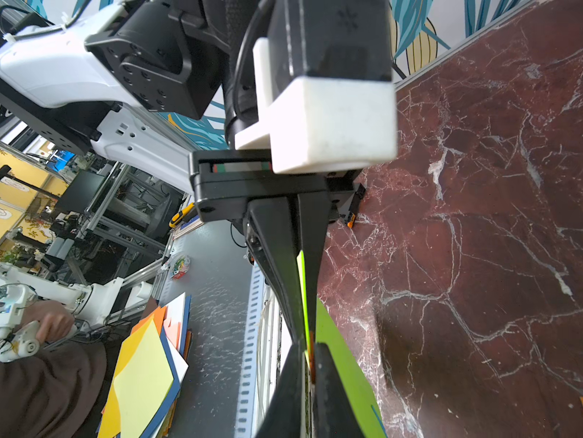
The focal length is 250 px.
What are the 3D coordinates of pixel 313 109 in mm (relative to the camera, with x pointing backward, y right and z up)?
(-60, 6, 25)

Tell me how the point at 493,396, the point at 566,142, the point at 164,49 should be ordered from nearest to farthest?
the point at 164,49, the point at 493,396, the point at 566,142

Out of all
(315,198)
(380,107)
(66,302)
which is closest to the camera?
(380,107)

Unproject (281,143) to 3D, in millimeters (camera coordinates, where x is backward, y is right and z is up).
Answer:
(-73, -3, 21)

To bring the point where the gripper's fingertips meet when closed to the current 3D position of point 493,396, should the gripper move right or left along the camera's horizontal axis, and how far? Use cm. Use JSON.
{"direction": "right", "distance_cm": 18.6}

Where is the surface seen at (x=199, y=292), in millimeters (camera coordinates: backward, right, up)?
(-626, -226, -169)

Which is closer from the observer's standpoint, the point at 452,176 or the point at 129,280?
the point at 452,176

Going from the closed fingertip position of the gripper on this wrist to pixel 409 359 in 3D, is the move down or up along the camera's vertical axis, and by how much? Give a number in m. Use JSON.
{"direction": "down", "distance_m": 0.104}

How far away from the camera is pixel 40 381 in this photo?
729 millimetres

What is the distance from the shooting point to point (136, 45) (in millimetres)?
172

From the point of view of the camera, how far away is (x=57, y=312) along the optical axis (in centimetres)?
74.6

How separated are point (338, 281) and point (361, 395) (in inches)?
13.06

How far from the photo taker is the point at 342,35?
0.060 m

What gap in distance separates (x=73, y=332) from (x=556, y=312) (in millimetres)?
1130

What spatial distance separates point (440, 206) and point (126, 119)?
0.460 metres

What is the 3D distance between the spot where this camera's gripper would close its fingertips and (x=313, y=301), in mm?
37

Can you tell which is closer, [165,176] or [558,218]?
[558,218]

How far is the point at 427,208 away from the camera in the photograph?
0.347 meters

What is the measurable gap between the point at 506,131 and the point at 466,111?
7.3 cm

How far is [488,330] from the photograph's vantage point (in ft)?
0.807

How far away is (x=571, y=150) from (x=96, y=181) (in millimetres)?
2552

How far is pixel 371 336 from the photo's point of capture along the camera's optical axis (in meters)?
0.320

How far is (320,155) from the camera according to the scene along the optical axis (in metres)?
0.062

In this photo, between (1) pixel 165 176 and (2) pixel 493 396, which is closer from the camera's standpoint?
(2) pixel 493 396

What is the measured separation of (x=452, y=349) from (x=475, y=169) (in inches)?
8.82

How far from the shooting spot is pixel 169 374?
48.9 cm

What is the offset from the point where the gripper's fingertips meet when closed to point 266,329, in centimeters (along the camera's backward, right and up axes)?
(-33.9, -4.9, -13.0)
